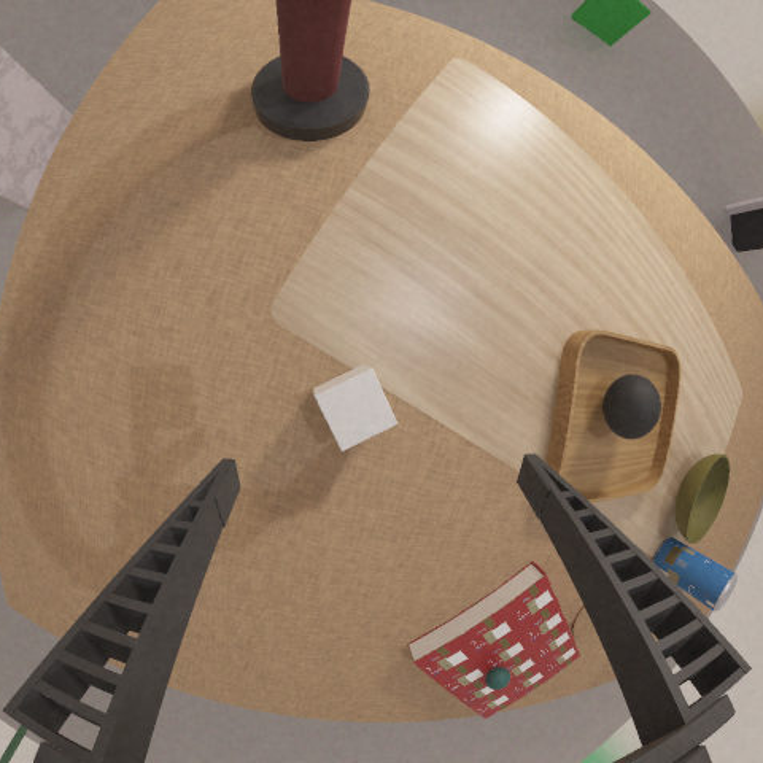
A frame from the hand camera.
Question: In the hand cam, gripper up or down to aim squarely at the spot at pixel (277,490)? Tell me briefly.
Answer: Should be down.

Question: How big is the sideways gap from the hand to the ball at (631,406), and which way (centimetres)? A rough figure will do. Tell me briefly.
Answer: 22 centimeters to the right, approximately.

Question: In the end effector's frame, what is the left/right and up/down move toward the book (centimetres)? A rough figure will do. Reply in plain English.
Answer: Needs 14 centimeters to the right and 26 centimeters down to point at the book.

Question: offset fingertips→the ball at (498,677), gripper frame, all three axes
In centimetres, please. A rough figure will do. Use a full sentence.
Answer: 14 centimeters to the right, 30 centimeters down and 2 centimeters forward to get there.

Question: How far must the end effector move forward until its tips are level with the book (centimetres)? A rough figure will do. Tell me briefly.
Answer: The book: 5 centimeters.

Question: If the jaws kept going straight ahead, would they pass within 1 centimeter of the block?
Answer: no

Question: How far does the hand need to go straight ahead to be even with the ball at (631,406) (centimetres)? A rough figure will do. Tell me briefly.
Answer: Looks like 11 centimeters.

